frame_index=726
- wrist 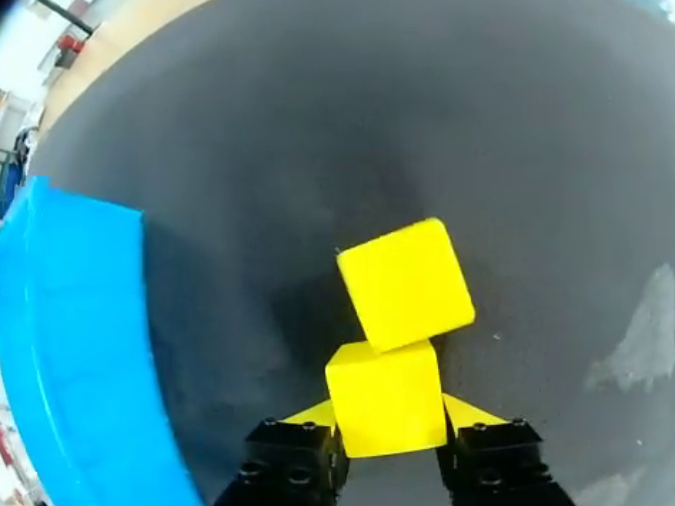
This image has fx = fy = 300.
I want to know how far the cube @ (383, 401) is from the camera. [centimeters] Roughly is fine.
8 centimeters

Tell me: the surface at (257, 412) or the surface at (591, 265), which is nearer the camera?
The surface at (591, 265)

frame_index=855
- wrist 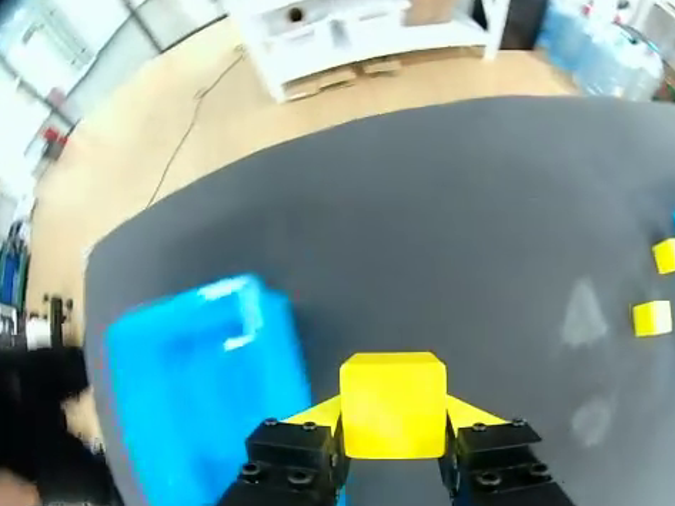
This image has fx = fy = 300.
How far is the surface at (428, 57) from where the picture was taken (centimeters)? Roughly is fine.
125 centimeters

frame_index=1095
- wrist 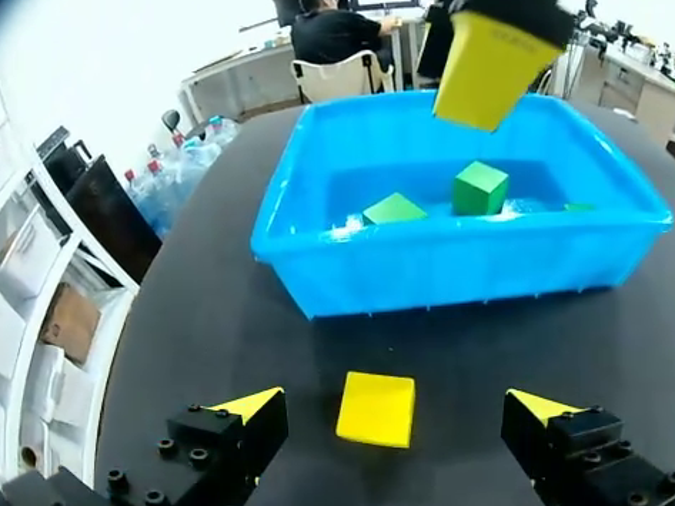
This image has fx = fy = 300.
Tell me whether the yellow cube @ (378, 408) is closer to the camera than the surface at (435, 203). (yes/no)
Yes

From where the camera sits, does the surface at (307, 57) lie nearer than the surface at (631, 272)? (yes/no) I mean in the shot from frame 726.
No

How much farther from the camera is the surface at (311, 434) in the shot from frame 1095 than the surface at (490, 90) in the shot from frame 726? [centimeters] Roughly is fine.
4 centimeters

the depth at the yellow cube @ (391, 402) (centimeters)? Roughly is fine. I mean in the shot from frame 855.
9 centimeters

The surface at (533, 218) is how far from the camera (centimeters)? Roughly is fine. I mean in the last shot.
11 centimeters

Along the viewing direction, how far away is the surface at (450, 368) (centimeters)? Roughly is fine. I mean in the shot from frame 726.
10 centimeters

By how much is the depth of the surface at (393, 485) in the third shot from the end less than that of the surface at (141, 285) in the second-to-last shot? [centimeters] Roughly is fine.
20 centimeters

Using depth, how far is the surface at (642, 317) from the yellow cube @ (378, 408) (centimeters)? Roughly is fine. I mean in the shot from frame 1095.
19 centimeters

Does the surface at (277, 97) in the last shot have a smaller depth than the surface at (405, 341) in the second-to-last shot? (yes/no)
No

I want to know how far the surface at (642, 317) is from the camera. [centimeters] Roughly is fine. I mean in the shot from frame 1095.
12 centimeters

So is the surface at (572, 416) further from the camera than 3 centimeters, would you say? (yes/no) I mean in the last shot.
Yes

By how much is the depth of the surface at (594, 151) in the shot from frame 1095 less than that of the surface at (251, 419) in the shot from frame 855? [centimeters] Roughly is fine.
8 centimeters

